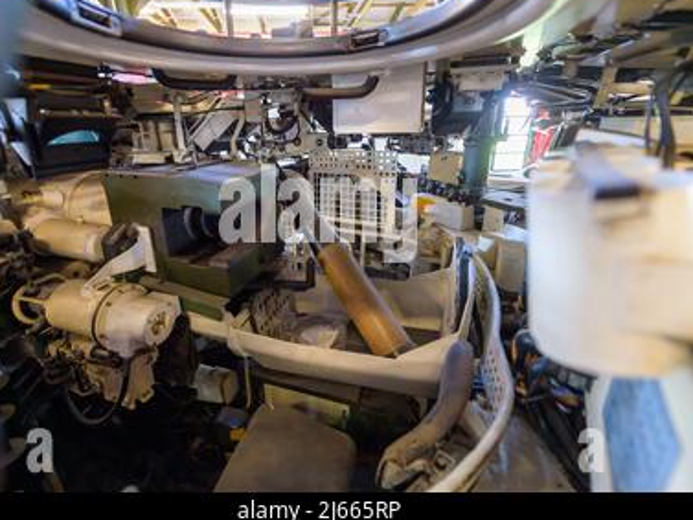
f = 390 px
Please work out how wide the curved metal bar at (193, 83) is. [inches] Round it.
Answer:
approx. 1 in
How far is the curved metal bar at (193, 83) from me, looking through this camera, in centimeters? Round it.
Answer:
approx. 119 cm
